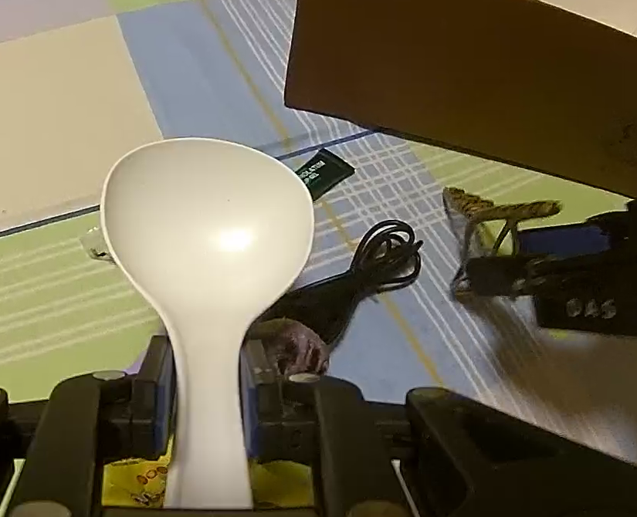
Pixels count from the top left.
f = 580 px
For this image, determine the depth of pixel (198, 514). Answer in centimetres.
6.3 cm.

For this image, determine the depth of pixel (215, 393). Answer in centimetres.
13.0 cm.

For this image, determine the depth of pixel (463, 76). Answer in centimetres.
30.4 cm.

For this image, determine the depth of pixel (15, 296). Answer in centimetres.
24.7 cm.

